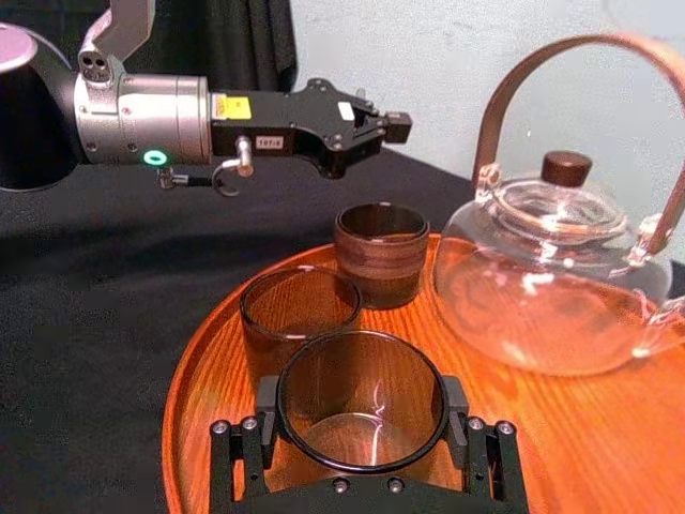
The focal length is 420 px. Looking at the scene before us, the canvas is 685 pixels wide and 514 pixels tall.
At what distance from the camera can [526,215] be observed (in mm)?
250

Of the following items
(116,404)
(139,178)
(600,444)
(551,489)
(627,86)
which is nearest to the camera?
(551,489)

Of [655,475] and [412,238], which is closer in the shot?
[655,475]

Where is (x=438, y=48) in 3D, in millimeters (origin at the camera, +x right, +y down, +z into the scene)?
(129, -298, 580)

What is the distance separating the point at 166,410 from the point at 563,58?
0.493m

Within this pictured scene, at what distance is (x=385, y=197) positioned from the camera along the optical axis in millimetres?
522

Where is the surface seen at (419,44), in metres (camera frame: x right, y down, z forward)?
(0.108, -0.318, 0.608)

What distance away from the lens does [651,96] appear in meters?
0.386

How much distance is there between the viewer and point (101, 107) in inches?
9.99

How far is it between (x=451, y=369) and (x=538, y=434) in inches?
2.39

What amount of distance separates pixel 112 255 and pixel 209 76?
0.649m

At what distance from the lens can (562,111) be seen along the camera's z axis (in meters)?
0.460

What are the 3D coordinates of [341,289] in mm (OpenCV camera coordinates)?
(-2, 16, 259)

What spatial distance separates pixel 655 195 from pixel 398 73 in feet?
1.336

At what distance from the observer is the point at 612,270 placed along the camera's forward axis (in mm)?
234

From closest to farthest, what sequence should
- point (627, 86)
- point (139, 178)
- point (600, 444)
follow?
point (600, 444), point (627, 86), point (139, 178)

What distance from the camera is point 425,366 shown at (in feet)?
0.588

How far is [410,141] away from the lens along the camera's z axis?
0.682 metres

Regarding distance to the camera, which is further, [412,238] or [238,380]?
[412,238]

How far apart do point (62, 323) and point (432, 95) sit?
21.21 inches

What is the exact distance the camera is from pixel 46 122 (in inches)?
9.91

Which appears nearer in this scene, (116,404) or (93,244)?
(116,404)

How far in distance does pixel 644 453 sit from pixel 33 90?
1.283 ft
